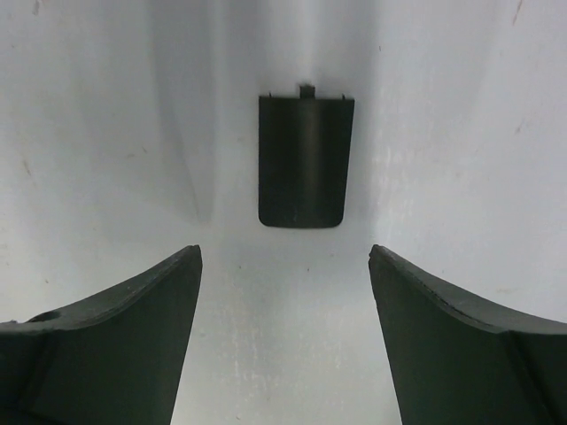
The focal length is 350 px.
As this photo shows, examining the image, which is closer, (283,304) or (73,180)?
(73,180)

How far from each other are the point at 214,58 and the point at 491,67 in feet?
0.36

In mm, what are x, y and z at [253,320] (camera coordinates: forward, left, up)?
(183, 18, -56)

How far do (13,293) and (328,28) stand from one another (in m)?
0.20

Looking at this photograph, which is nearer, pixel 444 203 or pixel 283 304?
pixel 444 203

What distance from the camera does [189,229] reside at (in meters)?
0.16

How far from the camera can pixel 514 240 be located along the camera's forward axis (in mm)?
166

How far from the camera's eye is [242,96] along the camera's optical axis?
14.0 centimetres

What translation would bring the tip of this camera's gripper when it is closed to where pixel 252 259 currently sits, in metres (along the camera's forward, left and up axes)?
(0.020, 0.016, -0.005)

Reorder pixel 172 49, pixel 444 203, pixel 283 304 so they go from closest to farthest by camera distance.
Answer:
pixel 172 49 < pixel 444 203 < pixel 283 304

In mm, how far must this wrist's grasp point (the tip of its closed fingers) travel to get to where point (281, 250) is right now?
18

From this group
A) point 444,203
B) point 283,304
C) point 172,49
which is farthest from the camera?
point 283,304

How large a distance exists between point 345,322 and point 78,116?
0.16 m

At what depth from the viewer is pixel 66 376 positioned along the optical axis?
61 mm

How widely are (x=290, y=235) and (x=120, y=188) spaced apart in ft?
0.26

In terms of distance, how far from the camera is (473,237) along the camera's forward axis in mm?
166

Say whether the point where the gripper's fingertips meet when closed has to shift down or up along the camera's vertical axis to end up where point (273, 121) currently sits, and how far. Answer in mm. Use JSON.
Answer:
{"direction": "up", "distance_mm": 54}

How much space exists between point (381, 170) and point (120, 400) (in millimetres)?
126

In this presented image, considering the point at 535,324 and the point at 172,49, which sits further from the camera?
the point at 172,49

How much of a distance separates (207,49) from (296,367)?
0.551 ft

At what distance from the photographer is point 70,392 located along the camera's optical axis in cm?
6.4

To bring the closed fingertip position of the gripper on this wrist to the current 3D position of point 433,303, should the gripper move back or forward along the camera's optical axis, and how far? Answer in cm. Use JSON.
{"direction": "back", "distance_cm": 6.3}

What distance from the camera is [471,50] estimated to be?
0.13m

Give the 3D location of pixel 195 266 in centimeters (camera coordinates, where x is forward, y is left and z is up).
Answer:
(14.3, 3.8, -2.1)

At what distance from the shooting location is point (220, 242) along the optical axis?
165 millimetres

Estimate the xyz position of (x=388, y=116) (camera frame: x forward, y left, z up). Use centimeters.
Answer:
(14.4, -4.2, 4.1)

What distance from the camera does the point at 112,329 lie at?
0.08 meters
